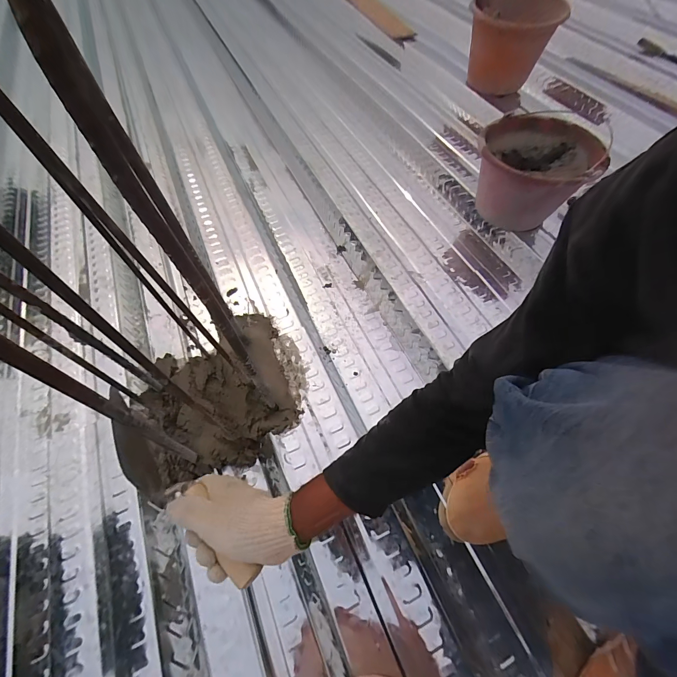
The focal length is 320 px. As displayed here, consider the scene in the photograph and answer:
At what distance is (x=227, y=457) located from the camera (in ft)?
1.73

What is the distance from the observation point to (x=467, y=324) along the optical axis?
0.63m

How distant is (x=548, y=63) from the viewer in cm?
109.0

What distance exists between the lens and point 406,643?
15.73 inches

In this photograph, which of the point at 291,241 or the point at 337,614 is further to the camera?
the point at 291,241

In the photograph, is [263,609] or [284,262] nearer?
[263,609]

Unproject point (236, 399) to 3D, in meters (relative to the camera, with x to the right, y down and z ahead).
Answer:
(-0.181, 0.107, 0.569)

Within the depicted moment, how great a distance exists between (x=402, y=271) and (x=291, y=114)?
2.336ft

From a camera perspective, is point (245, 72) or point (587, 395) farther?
point (245, 72)

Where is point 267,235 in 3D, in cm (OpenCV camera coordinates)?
(-17.8, -25.9, 81.2)

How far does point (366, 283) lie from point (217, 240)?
0.36 m

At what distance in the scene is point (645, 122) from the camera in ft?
3.39

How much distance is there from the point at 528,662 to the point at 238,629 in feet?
1.28

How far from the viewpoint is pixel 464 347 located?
2.003ft

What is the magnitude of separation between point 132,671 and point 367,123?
4.227 feet

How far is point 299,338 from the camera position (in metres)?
0.61

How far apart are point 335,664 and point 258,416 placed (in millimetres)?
342

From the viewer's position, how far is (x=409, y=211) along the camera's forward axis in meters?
0.87

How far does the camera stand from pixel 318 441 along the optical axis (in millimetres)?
516

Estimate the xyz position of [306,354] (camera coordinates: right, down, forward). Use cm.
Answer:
(-5.9, 2.9, 59.3)

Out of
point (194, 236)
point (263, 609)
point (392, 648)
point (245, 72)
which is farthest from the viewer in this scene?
point (245, 72)

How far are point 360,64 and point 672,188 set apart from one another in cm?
137.8

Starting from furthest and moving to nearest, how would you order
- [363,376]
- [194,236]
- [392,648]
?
[194,236], [363,376], [392,648]
